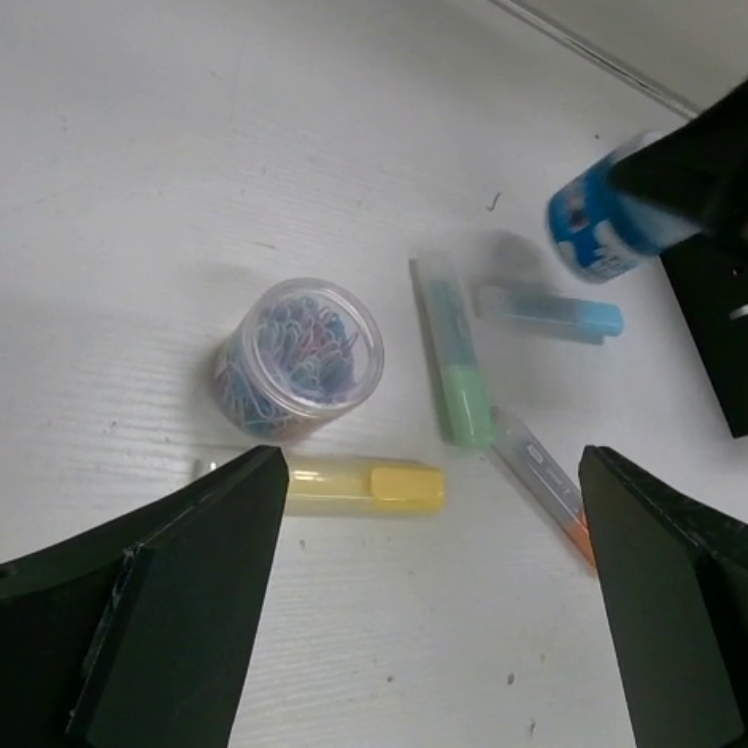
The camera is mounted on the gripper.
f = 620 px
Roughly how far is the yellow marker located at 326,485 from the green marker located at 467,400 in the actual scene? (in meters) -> 0.09
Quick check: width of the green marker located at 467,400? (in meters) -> 0.02
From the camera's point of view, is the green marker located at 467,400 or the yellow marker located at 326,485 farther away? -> green marker
